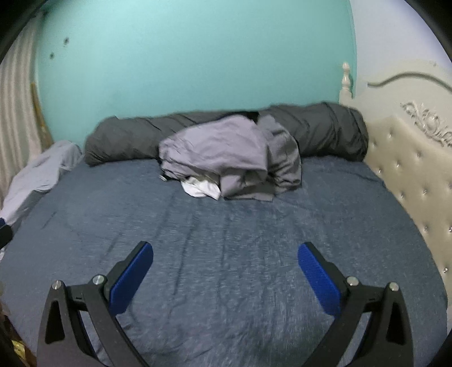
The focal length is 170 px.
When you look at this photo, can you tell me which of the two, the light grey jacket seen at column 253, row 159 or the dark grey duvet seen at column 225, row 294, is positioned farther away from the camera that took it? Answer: the light grey jacket
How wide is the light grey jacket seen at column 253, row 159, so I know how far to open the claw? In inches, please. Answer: about 11.7 inches
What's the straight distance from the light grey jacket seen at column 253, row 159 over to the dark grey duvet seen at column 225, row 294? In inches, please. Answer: about 16.2 inches
